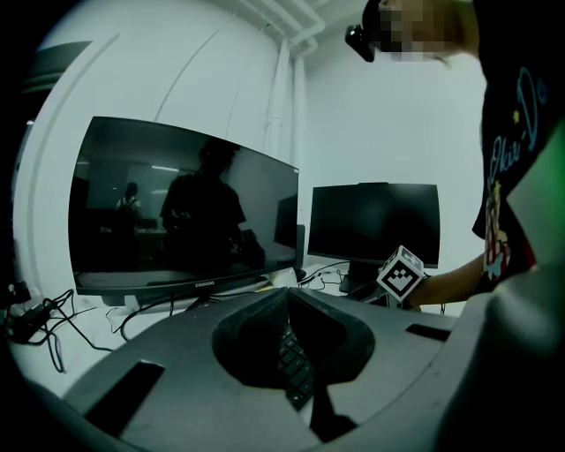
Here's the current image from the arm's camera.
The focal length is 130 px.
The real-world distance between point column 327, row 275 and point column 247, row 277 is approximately 0.44 m.
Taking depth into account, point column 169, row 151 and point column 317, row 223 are 0.57 m apart.
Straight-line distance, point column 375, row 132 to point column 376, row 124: 0.06 m.
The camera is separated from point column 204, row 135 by 0.25 m.
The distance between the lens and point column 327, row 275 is 0.64 m.
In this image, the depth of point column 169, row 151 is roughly 0.21 m.
